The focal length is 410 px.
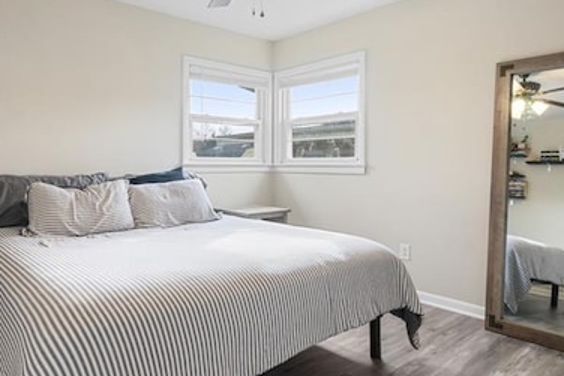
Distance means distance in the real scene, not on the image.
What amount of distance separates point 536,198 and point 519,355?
98 cm

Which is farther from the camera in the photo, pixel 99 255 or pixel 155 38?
pixel 155 38

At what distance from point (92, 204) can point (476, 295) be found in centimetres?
278

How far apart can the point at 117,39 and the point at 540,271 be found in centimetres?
355

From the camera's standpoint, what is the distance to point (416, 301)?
244cm

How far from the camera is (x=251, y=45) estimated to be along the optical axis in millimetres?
4342

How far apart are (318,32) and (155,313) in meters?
3.46

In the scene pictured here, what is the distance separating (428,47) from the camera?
3377 millimetres

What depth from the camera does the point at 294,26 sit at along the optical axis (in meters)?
4.06

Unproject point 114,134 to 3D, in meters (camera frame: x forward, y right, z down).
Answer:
(3.33, -1.42, -0.46)

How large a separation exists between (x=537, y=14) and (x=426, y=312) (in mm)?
2199

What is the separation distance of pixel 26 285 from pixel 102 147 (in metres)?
1.98

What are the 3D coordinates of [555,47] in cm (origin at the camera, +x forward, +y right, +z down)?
(282, 171, -91)

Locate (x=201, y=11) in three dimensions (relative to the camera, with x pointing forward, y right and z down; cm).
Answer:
(355, -73, -158)

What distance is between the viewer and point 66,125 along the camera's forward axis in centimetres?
303

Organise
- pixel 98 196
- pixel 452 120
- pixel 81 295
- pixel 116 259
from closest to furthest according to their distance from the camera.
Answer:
1. pixel 81 295
2. pixel 116 259
3. pixel 98 196
4. pixel 452 120

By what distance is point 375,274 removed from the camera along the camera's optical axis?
2.26 m

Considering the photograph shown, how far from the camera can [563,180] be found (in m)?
2.83

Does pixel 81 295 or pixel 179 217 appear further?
pixel 179 217

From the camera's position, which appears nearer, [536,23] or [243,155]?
[536,23]

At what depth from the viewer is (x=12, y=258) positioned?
1.82m

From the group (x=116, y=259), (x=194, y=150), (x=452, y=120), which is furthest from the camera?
(x=194, y=150)

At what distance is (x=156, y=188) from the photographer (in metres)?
2.94
